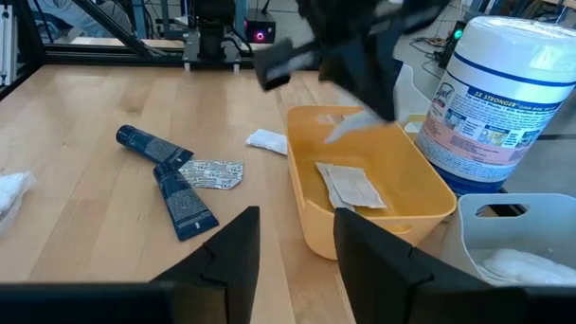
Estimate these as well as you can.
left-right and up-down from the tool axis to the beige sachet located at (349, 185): Right by 87 mm; down by 103 mm
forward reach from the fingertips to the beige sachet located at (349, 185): 265 mm
